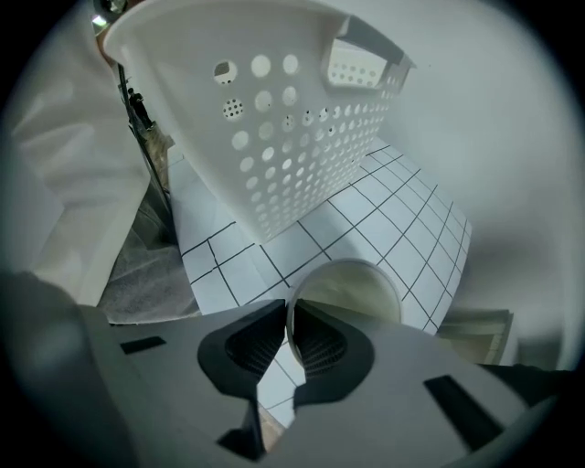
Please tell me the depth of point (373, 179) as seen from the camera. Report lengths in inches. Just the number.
10.5

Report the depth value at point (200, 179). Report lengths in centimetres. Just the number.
26.3

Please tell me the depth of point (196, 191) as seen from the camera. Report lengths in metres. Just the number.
0.248

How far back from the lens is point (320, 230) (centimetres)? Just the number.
21.3

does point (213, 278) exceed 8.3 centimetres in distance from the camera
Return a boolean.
true

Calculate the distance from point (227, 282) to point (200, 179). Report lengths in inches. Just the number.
9.3

